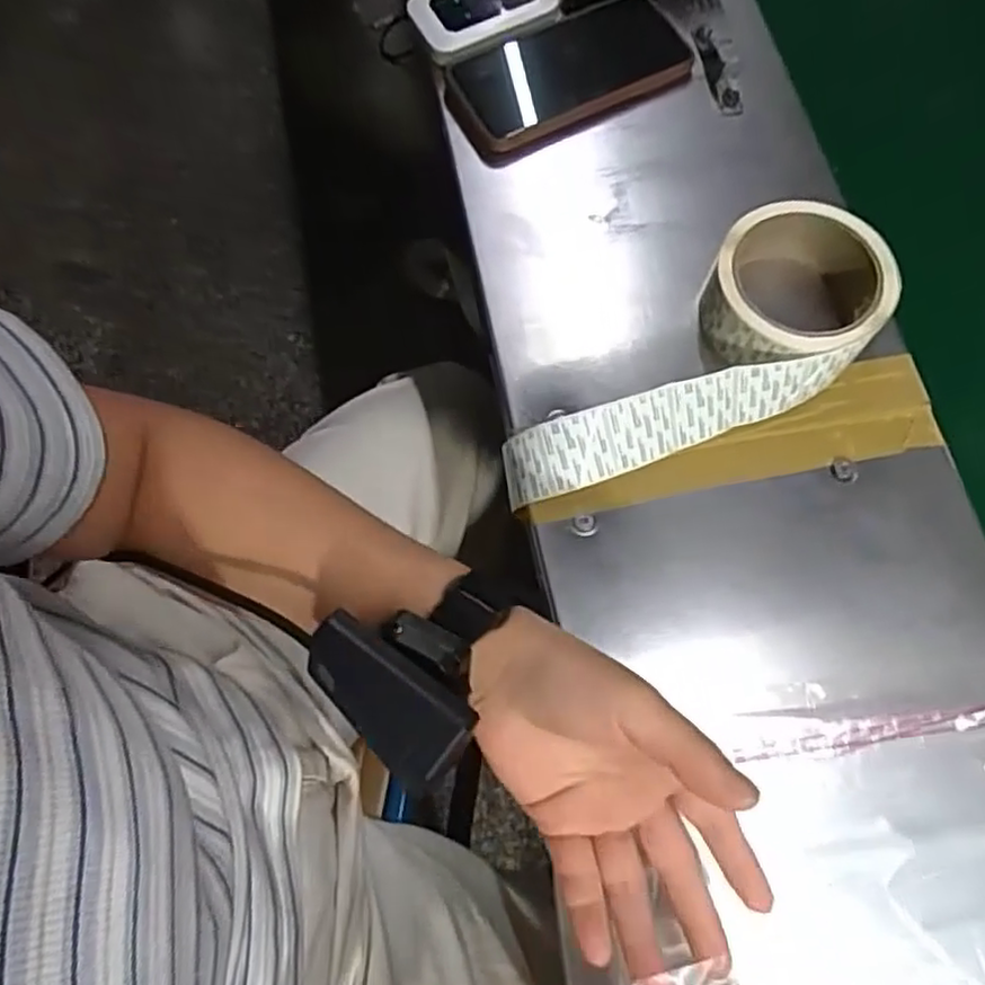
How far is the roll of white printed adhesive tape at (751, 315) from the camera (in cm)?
41.6
